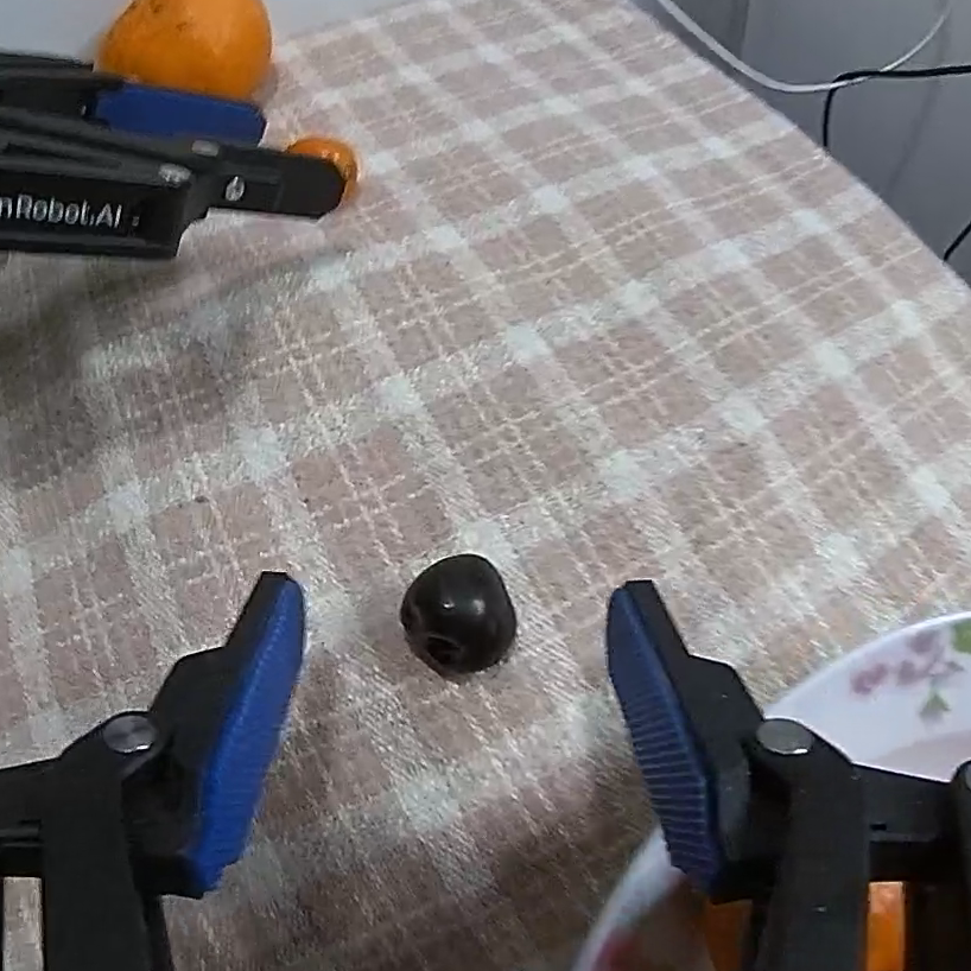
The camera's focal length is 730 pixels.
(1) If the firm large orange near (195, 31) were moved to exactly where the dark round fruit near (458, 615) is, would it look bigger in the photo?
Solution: yes
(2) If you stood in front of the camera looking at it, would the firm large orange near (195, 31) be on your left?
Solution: no
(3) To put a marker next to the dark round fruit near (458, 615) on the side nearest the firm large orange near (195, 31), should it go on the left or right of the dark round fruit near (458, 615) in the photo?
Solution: left
